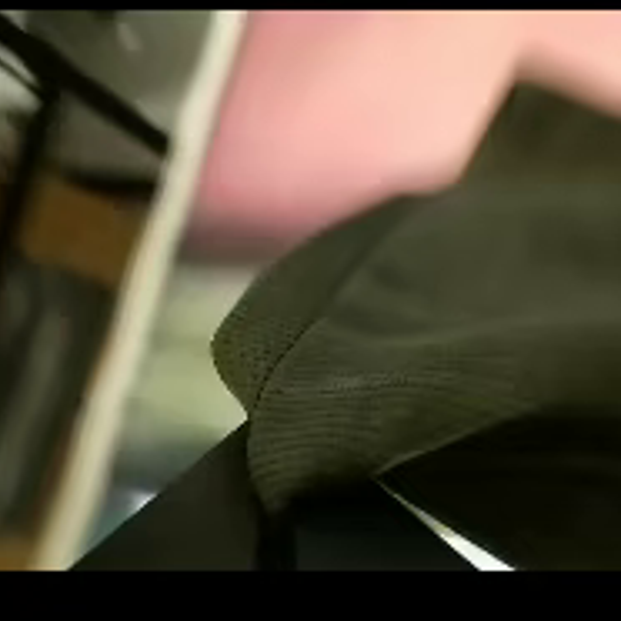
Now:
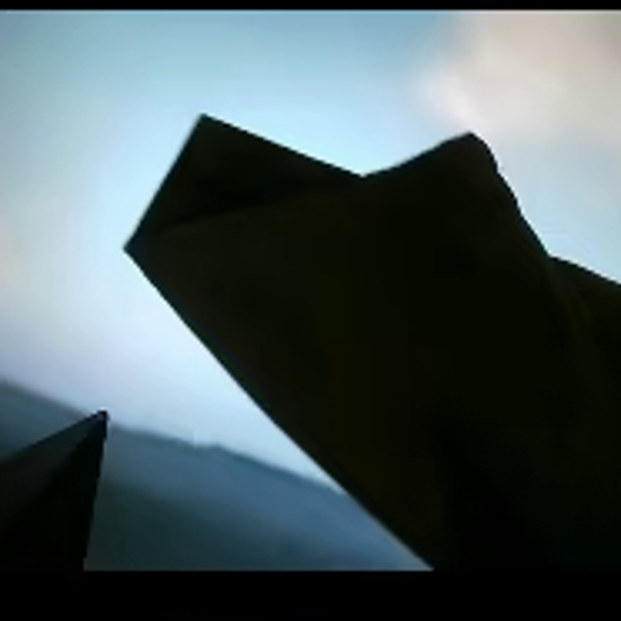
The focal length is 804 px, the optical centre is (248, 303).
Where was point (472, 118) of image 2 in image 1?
out of view
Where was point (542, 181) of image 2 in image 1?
out of view
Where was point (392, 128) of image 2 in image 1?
out of view
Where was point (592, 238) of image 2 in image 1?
out of view
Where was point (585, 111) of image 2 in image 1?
out of view
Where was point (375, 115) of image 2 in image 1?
out of view
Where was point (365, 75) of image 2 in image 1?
out of view
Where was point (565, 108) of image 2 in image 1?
out of view
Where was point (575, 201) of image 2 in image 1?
out of view
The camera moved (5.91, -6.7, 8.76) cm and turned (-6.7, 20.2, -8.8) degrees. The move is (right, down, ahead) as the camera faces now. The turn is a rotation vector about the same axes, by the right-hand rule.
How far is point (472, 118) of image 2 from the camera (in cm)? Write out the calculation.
Same point in image 1: out of view, so can't triangulate
Depth by eye: about 36.0 cm
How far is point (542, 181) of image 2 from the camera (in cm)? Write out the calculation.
Same point in image 1: out of view, so can't triangulate
Depth by eye: about 34.8 cm
